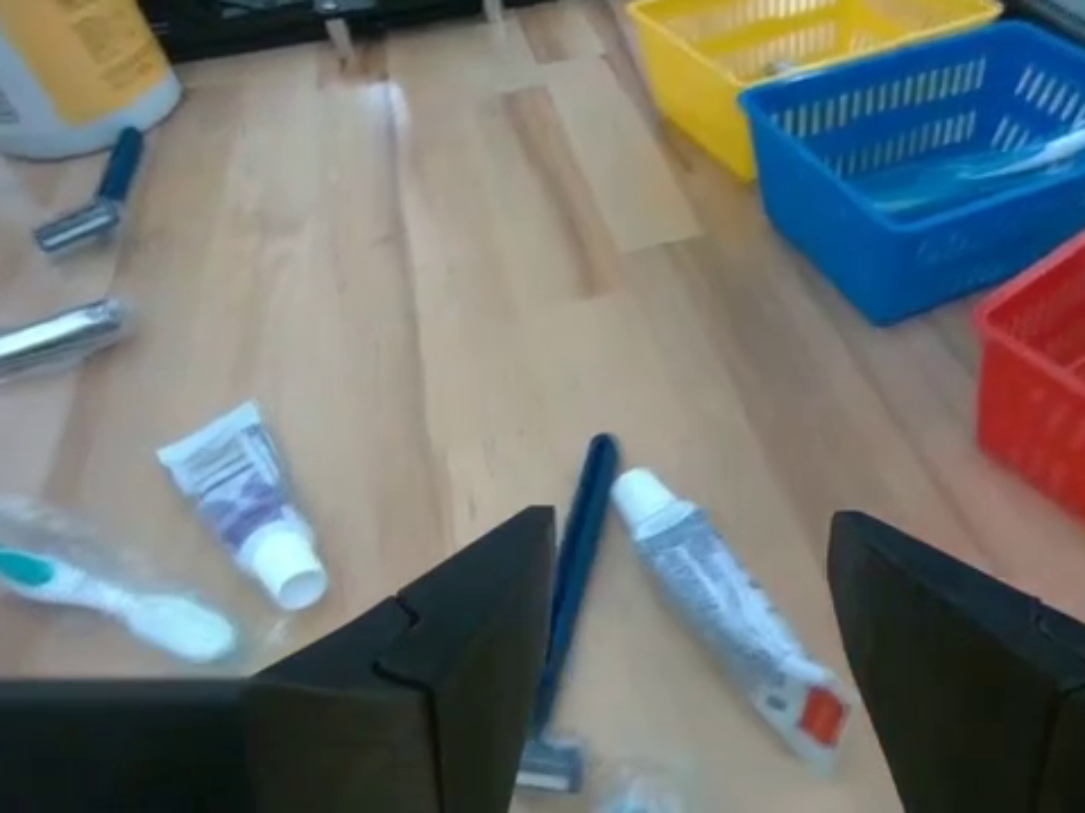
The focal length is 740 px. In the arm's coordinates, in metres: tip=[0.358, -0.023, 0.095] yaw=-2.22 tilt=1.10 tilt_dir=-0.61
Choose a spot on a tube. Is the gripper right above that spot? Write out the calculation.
Tube: pixel (802, 700)
Where the gripper would land: (708, 766)
Error right in the image ≈ 0.024 m
Error up in the image ≈ 0.008 m
Image right, in the arm's axes = (cos(yaw), sin(yaw)) = (cos(-2.22), sin(-2.22)) = (-0.605, -0.797)
Image up, in the arm's axes = (-sin(yaw), cos(yaw)) = (0.797, -0.605)
Move = error right · image right + error up · image up = 0.024 · (-0.605, -0.797) + 0.008 · (0.797, -0.605) = (-0.008, -0.024) m
New position = tip + move = (0.358, -0.023) + (-0.008, -0.024) = (0.350, -0.047) m
Length of the move = √((-0.008)² + (-0.024)²) = 0.025 m
Lined up (within 0.02 m)? 0.025 ≥ 0.02, so no
